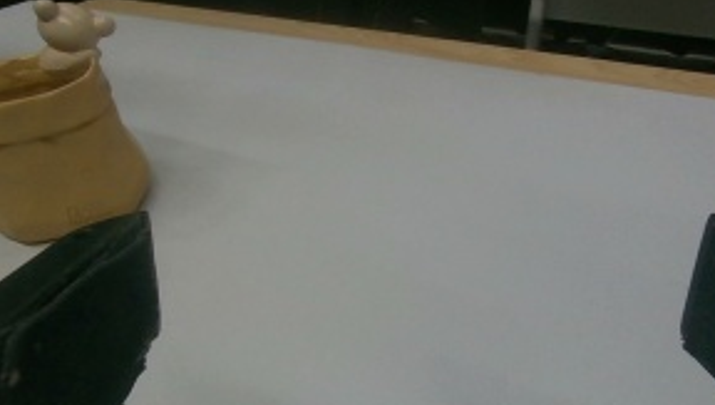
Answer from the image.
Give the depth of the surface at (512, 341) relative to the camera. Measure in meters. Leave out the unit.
0.216
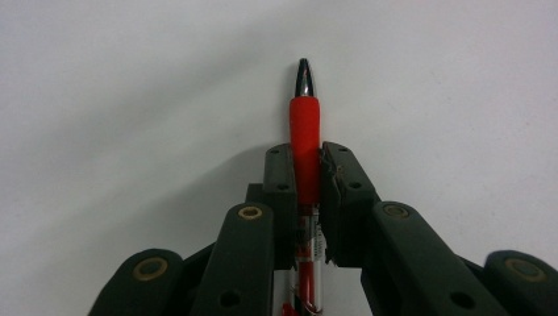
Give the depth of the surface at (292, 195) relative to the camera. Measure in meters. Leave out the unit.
0.073
